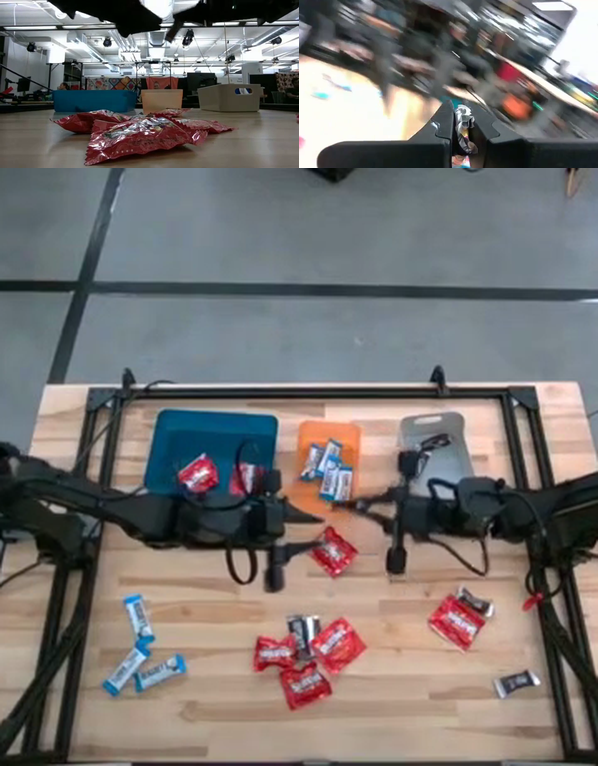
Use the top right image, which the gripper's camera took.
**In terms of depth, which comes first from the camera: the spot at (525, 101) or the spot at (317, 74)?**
the spot at (317, 74)

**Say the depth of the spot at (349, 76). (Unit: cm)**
about 52 centimeters

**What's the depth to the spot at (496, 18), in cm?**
about 391 centimeters

